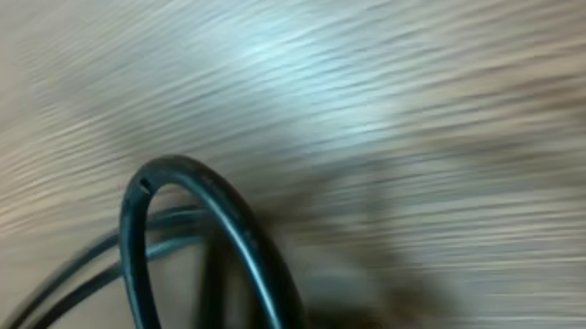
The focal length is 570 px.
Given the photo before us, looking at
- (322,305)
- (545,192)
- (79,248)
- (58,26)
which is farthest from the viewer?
(79,248)

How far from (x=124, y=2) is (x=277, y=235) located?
4.03 inches

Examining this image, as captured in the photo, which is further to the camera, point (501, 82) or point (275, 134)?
point (275, 134)

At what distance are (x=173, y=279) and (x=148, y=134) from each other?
5.5 centimetres

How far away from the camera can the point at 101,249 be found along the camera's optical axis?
0.810 feet

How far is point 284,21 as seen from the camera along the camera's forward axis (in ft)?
0.55

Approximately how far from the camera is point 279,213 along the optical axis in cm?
18.1

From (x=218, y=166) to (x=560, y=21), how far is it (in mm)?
115

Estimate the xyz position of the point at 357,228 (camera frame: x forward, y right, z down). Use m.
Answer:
(0.163, 0.019, 0.019)

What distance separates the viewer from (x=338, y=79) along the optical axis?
6.22 inches

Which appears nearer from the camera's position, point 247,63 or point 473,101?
point 473,101

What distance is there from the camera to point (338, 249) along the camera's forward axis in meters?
0.17

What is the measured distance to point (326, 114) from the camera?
16.3cm

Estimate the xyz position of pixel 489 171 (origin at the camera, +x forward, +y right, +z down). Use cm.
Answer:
(13.6, 4.8, 0.2)

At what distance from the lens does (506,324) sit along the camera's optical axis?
14.1 cm

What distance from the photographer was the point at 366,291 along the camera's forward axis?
0.17 m

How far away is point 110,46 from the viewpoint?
0.714 ft

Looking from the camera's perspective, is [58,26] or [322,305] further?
[58,26]

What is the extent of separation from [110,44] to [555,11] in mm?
159

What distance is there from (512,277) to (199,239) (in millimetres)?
107

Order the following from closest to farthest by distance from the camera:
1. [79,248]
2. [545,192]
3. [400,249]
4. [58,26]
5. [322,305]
[545,192], [400,249], [322,305], [58,26], [79,248]

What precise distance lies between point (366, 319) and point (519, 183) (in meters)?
0.06

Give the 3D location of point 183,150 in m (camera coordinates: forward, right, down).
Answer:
(0.202, -0.039, -0.005)
